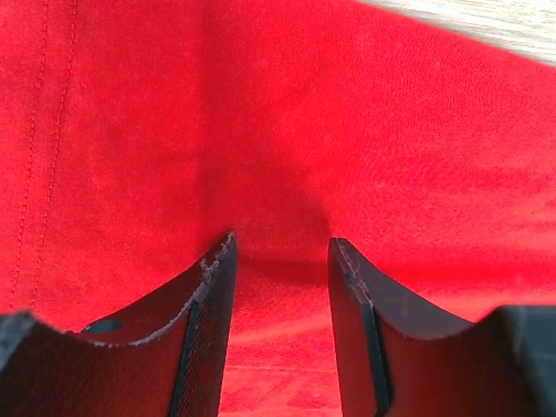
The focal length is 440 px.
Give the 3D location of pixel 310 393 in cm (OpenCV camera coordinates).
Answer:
(1.4, 7.8, 18.4)

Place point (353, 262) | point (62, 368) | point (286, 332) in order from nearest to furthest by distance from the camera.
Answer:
1. point (62, 368)
2. point (353, 262)
3. point (286, 332)

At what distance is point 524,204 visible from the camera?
0.524ft

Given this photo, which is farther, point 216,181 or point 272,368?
point 272,368

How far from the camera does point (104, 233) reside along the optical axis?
0.142 metres

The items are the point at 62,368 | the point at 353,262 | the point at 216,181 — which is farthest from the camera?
the point at 216,181

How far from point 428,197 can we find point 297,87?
0.199 ft

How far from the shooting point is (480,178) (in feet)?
0.501

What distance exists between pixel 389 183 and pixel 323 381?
8.9cm

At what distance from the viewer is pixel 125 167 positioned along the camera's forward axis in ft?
0.441

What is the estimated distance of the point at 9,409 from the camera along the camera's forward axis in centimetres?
3.5

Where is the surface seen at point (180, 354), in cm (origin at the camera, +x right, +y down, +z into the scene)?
(-1.6, 2.4, 7.3)

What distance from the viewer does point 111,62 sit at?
122mm

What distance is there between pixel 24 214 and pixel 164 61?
2.49 inches

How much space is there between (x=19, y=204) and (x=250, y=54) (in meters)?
0.083

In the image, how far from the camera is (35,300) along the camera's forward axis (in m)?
0.148

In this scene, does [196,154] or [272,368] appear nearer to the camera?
[196,154]

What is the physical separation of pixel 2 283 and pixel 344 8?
0.138 m

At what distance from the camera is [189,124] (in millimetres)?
132

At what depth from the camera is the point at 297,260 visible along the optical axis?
0.509 ft

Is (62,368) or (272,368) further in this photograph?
(272,368)

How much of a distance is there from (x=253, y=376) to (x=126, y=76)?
0.121m

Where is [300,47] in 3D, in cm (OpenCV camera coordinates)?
(0.7, -4.8, 12.8)
